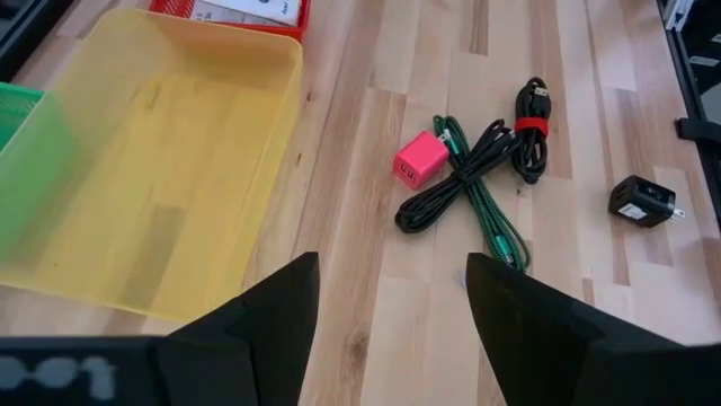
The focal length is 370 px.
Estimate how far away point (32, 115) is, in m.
0.279
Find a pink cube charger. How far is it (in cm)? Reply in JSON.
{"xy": [419, 159], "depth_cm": 32.6}
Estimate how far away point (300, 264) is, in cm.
9.5
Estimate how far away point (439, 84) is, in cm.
41.0
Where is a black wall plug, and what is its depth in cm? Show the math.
Position in the image: (642, 201)
Edges: (637, 225), (656, 184)
Size in the image = sqrt((656 - 637)**2 + (225 - 184)**2) = 45 px
Physical size ~ 4.1 cm
Distance = focal length * physical size / size in the image = 370 * 4.1 / 45 = 33.7 cm
